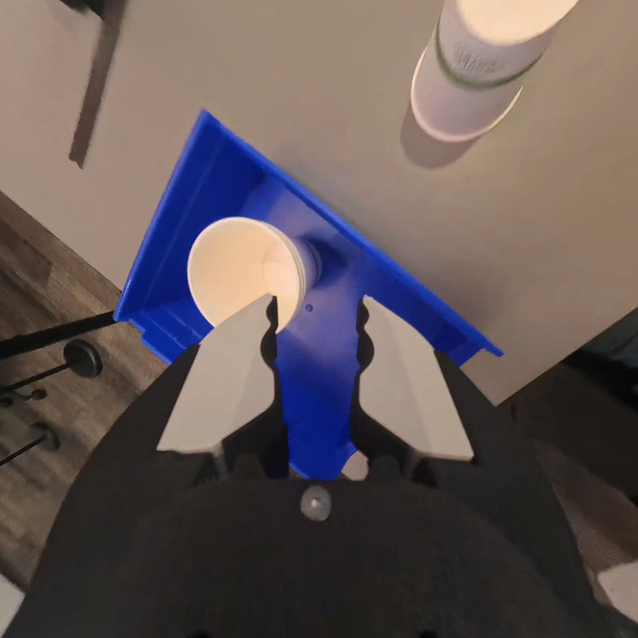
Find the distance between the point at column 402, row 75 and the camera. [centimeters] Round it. 24 centimeters.
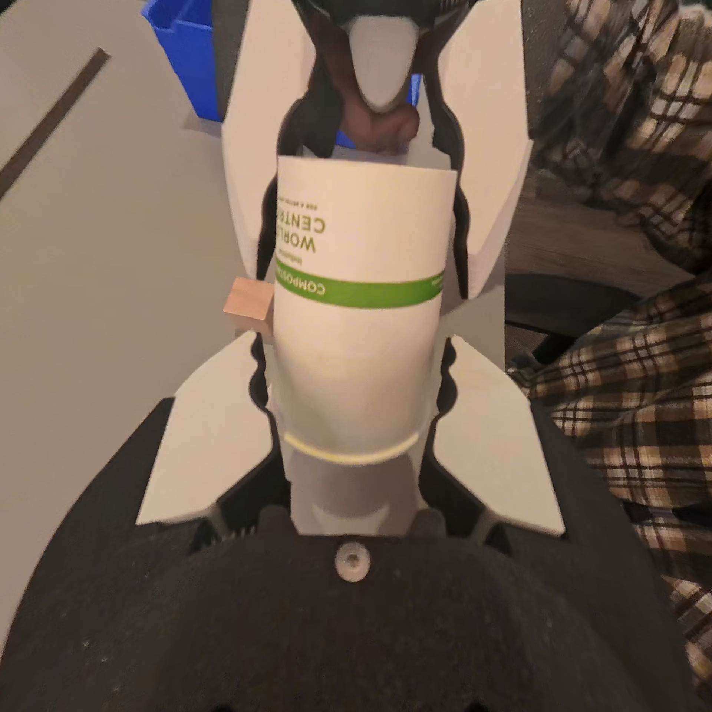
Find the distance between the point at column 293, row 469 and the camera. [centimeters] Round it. 26 centimeters.
